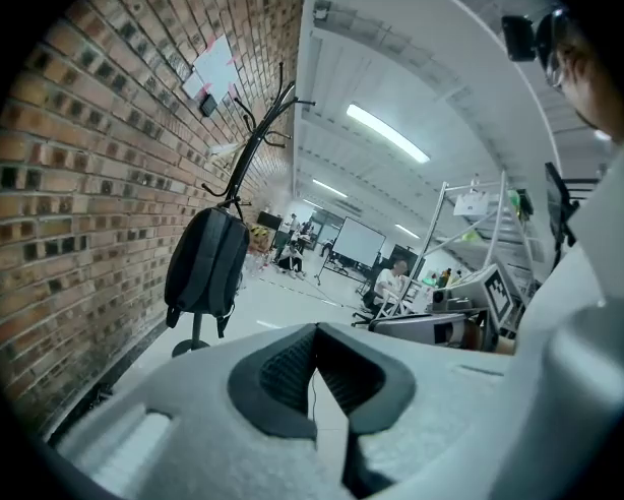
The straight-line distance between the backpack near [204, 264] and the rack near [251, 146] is 1.8 ft.
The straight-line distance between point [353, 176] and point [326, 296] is 10.3 ft.
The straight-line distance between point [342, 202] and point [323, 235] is 3.5 ft.
